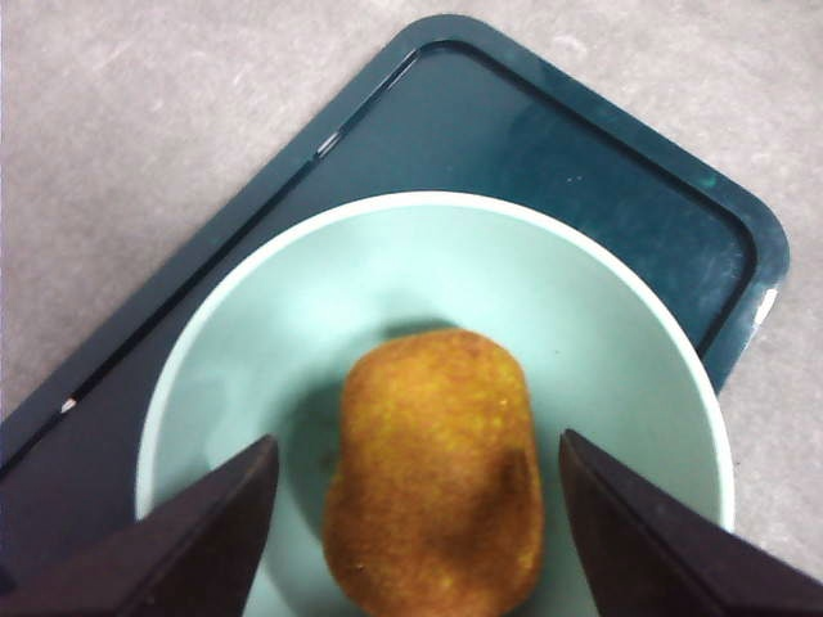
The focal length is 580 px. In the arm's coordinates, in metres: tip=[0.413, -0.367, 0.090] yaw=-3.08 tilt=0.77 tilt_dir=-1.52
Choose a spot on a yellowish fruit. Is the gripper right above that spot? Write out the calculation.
Yellowish fruit: at (432, 468)
Where the gripper would land: (425, 457)
Error right in the picture ≈ 0.001 m
Error up in the picture ≈ -0.002 m
Picture right, in the arm's axes = (cos(yaw), sin(yaw)) = (cos(-3.08), sin(-3.08)) = (-0.998, -0.062)
Picture up, in the arm's axes = (-sin(yaw), cos(yaw)) = (0.062, -0.998)
Move = error right * picture right + error up * picture up = 0.001 * (-0.998, -0.062) + (-0.002) * (0.062, -0.998) = (-0.001, 0.002) m
New position = tip + move = (0.413, -0.367) + (-0.001, 0.002) = (0.412, -0.365) m
Distance to move = sqrt((-0.001)^2 + 0.002^2) = 0.002 m
Lined up (within 0.02 m)? 0.002 < 0.02, so yes
